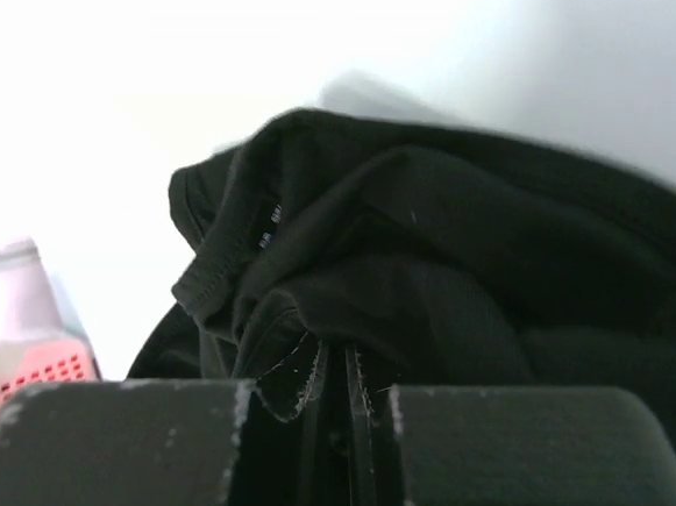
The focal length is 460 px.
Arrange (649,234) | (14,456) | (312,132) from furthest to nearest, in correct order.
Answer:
(312,132)
(649,234)
(14,456)

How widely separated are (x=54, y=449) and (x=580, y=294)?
105 mm

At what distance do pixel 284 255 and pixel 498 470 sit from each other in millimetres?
112

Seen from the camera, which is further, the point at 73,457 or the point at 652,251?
the point at 652,251

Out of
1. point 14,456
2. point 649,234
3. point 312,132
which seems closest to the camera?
point 14,456

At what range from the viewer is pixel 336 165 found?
0.419ft

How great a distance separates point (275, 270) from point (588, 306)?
0.09m

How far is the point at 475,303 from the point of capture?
0.367 ft

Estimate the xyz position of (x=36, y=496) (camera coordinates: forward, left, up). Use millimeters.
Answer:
(31, 20, -16)

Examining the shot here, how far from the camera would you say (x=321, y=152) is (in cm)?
12.9

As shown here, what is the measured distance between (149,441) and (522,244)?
3.72 inches

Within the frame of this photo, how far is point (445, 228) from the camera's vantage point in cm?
11.3

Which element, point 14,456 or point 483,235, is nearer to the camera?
point 14,456

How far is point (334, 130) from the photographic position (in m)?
0.13

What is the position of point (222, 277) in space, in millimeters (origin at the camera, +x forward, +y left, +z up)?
(163, 41, -9)

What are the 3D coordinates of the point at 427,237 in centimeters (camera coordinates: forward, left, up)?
(11.8, -2.3, 0.4)

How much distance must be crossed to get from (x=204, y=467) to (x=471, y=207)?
91 millimetres

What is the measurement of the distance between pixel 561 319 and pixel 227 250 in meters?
0.11

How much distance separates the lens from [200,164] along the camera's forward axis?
0.573 feet

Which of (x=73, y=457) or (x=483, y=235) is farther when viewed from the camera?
(x=483, y=235)

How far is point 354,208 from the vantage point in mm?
125

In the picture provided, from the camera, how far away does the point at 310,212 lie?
13.2 centimetres

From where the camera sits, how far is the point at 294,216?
13.7 centimetres
